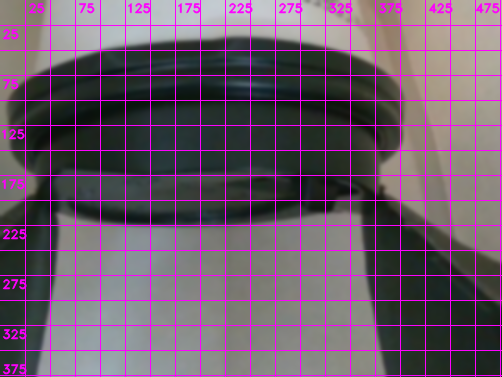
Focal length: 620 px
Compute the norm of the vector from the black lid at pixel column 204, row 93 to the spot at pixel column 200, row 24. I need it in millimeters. 17
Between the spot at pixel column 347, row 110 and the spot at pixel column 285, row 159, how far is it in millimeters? 19
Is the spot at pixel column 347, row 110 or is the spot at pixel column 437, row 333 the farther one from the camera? spot at pixel column 347, row 110
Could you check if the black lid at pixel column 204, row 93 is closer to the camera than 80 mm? Nope.
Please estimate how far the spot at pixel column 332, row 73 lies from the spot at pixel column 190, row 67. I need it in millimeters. 30
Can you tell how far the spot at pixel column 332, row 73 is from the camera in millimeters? 127
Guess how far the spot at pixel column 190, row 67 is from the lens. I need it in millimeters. 120
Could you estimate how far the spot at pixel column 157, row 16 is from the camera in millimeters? 132
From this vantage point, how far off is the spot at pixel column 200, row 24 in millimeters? 130
